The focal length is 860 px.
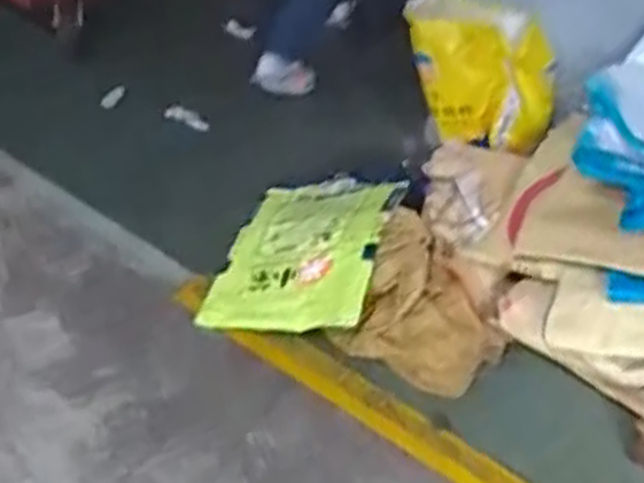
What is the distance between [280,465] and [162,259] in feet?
1.93

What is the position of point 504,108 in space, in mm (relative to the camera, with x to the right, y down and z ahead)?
(429, -313, 2044)

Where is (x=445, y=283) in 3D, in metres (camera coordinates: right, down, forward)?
(0.259, 0.089, 1.809)

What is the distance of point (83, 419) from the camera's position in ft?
5.15

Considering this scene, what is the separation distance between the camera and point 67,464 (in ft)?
4.89

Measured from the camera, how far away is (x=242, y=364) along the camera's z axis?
67.89 inches

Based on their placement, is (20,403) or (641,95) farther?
(641,95)

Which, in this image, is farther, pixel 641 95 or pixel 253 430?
pixel 641 95

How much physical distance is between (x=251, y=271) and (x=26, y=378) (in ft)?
1.68

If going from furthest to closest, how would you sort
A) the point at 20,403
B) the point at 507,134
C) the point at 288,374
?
the point at 507,134 → the point at 288,374 → the point at 20,403

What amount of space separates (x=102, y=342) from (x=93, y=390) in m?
0.13

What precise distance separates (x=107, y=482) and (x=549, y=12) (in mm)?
1367

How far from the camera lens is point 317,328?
1.72 m

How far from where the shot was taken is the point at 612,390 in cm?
169.1

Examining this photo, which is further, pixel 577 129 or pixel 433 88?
pixel 433 88

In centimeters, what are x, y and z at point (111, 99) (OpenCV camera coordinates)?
(-58.2, -39.4, 237.8)

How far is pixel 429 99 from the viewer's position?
2.07 meters

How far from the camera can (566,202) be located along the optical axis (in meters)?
1.68

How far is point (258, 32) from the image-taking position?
8.805ft

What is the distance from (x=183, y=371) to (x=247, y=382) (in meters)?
0.13

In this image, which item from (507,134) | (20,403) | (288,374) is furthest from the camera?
(507,134)

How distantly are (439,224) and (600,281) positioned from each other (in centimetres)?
40.3

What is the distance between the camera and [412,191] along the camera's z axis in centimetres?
197.3
